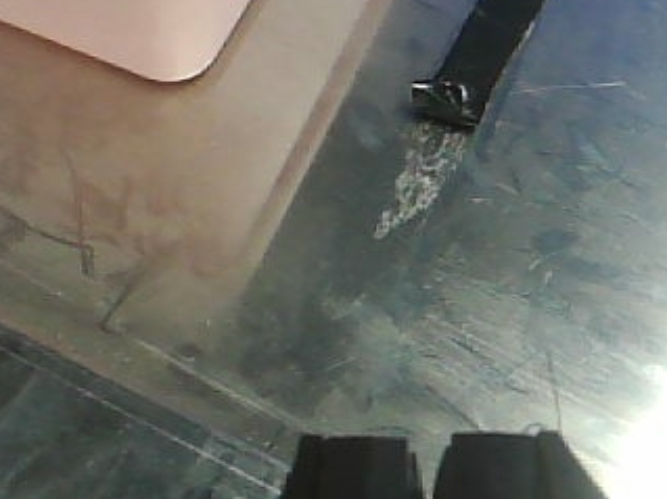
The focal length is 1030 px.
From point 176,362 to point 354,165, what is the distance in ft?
0.213

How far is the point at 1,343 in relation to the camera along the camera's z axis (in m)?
0.220

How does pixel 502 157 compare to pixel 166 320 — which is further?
pixel 502 157

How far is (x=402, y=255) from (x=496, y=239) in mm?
23

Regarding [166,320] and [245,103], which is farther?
[245,103]

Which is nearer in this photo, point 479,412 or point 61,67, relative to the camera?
point 479,412

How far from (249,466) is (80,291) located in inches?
2.12

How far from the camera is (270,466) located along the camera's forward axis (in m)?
0.211

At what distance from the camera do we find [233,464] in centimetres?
21.1

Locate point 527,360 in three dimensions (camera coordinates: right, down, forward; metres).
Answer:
(0.043, 0.025, 0.226)

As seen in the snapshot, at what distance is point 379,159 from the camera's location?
252 millimetres

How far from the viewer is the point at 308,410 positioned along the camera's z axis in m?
0.218

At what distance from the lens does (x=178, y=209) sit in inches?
9.48

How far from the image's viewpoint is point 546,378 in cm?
22.4

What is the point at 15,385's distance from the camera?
216 millimetres

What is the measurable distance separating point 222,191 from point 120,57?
4.1 centimetres

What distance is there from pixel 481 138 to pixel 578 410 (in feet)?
0.246

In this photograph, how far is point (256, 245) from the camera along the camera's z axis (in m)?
0.237

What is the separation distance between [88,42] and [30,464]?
10.0cm

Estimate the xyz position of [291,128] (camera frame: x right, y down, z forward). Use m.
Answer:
(-0.010, -0.030, 0.256)

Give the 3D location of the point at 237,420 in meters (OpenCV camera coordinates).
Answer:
(-0.020, 0.035, 0.215)
